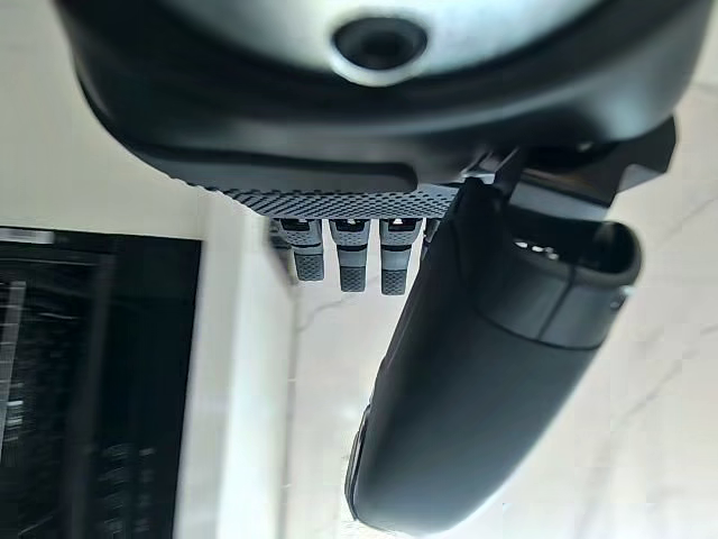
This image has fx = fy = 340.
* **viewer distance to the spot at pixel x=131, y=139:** 2.2 inches
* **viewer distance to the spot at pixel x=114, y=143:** 15.6 inches
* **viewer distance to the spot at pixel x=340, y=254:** 7.0 inches
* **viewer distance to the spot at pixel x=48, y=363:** 14.1 inches
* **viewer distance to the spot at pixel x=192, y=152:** 2.3 inches
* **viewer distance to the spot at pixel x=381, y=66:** 1.8 inches
